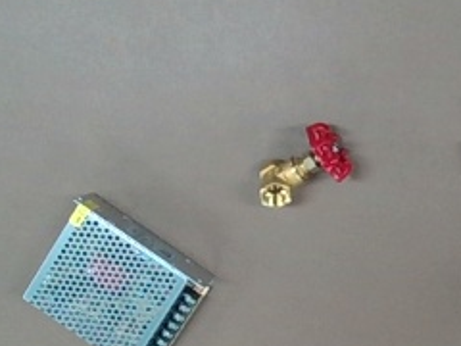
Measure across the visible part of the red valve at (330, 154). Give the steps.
True size ≈ 4.9 cm
Edges: (313, 123), (344, 179)
Size in pixels = √((344 − 313)² + (179 − 123)²) = 64 px
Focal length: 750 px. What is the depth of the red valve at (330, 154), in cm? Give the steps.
Distance = focal length × true size ÷ size in pixels = 750 × 4.9 ÷ 64 = 57.4 cm
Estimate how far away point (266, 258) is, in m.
0.640
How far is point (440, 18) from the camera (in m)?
0.596
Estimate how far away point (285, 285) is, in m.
0.643
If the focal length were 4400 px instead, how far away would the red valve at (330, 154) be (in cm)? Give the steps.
Distance = focal length × true size ÷ size in pixels = 4400 × 4.9 ÷ 64 = 336.9 cm
